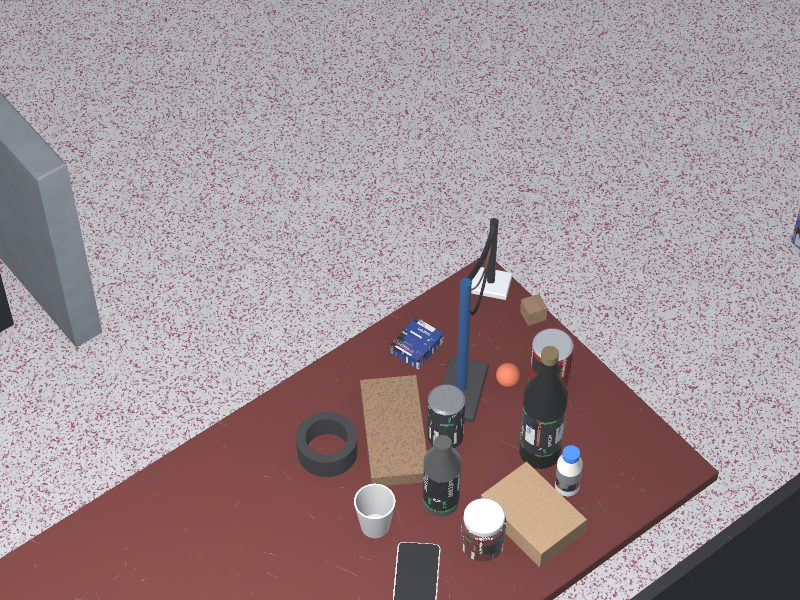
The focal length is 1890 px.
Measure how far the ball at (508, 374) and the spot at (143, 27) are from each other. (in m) approximately 1.93 m
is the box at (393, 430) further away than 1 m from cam yes
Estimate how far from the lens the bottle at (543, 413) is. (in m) approximately 3.25 m
